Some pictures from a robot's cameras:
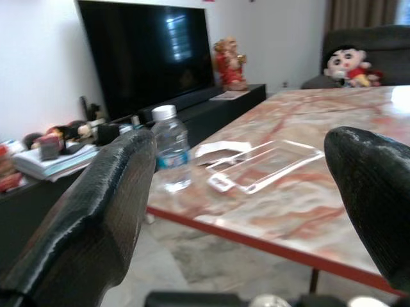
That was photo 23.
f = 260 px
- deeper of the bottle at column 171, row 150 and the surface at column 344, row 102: The surface at column 344, row 102.
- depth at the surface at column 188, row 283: 42.9 inches.
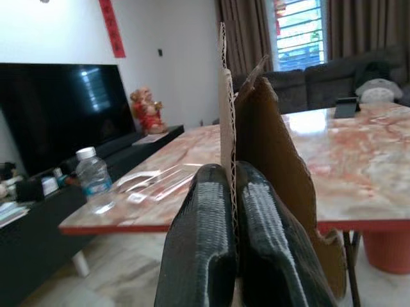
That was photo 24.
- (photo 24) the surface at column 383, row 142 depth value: 23.3 inches.
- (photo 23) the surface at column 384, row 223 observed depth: 2.7 inches.
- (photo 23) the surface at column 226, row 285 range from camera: 41.3 inches.
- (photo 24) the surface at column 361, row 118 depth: 33.0 inches.
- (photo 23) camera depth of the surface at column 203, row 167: 18.5 inches.
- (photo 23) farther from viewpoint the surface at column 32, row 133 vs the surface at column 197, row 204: The surface at column 32, row 133.
